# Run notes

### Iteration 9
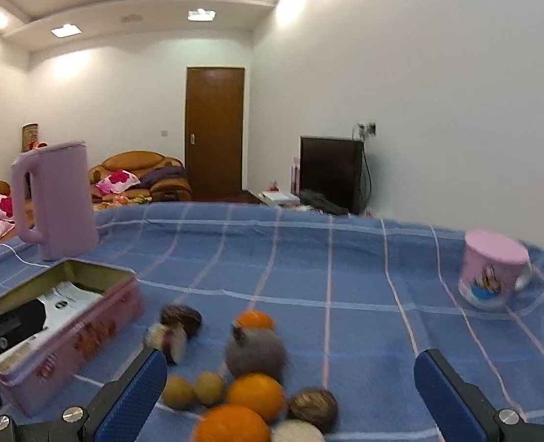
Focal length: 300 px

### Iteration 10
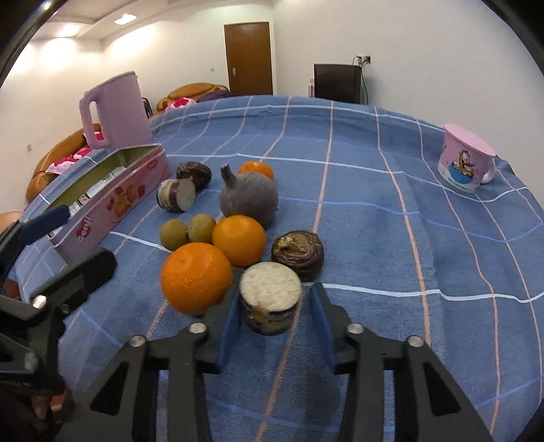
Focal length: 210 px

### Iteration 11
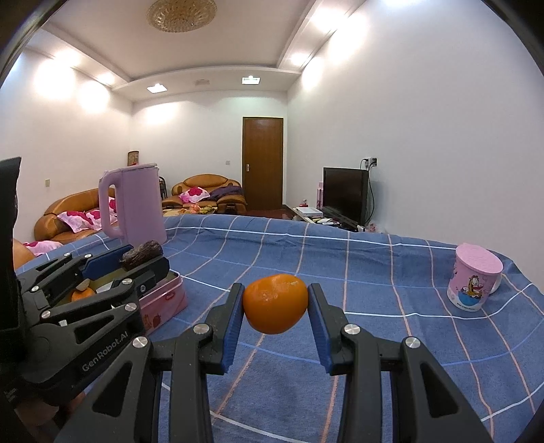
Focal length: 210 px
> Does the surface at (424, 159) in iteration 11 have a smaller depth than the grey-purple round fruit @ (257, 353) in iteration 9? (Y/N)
N
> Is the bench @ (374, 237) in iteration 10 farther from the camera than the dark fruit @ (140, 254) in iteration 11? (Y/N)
Y
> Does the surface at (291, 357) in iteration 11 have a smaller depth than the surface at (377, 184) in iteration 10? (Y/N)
Y
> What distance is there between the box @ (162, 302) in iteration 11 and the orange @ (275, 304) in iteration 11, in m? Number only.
0.2
